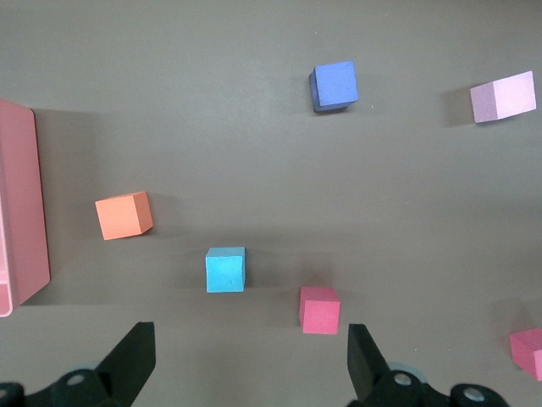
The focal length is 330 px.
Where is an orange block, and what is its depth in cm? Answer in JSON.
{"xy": [124, 216], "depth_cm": 50.6}
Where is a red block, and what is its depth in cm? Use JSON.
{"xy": [321, 309], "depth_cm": 54.2}
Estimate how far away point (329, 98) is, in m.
0.493
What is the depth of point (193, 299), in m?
0.595
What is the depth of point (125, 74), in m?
0.531
